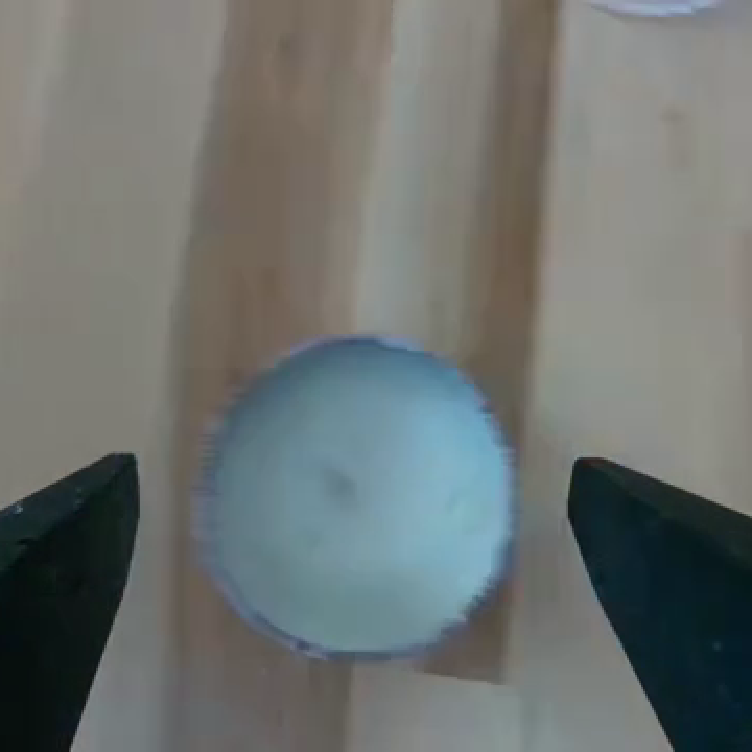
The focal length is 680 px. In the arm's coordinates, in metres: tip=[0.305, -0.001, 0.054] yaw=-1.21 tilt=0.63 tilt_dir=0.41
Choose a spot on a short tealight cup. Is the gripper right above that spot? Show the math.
Short tealight cup: at (351, 502)
Spot straight below the gripper: (352, 513)
Gap right in the picture: about 0.000 m
Gap up in the picture: about 0.002 m
Picture right, in the arm's axes = (cos(yaw), sin(yaw)) = (cos(-1.21), sin(-1.21)) = (0.353, -0.936)
Picture up, in the arm's axes = (-sin(yaw), cos(yaw)) = (0.936, 0.353)
Move = gap right * picture right + gap up * picture up = 0.000 * (0.353, -0.936) + 0.002 * (0.936, 0.353) = (0.002, 0.001) m
Goal = tip + move = (0.305, -0.001) + (0.002, 0.001) = (0.307, 0.000) m
Distance to move = sqrt(0.002^2 + 0.001^2) = 0.002 m
Lined up (within 0.02 m)? 0.002 < 0.02, so yes
